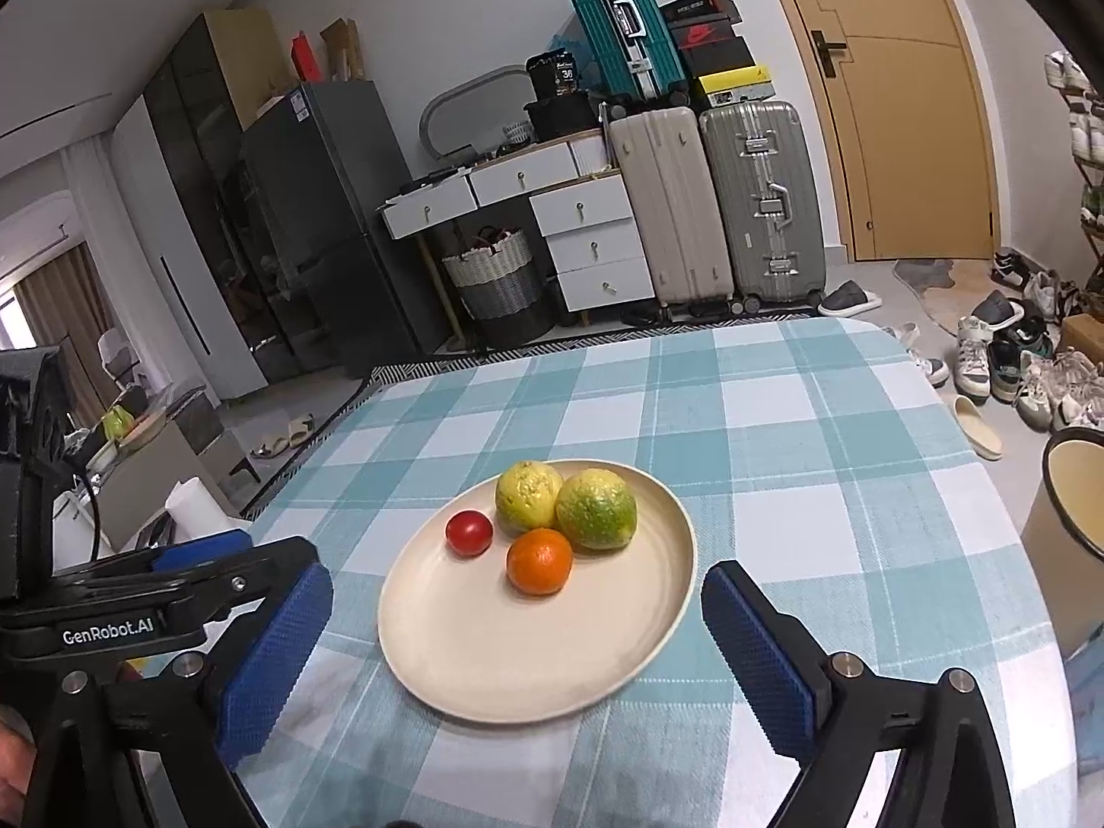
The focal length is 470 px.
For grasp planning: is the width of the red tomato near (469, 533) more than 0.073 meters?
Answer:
nope
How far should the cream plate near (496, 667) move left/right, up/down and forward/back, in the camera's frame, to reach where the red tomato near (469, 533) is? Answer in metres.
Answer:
left 0.022 meters; up 0.068 meters; forward 0.079 meters
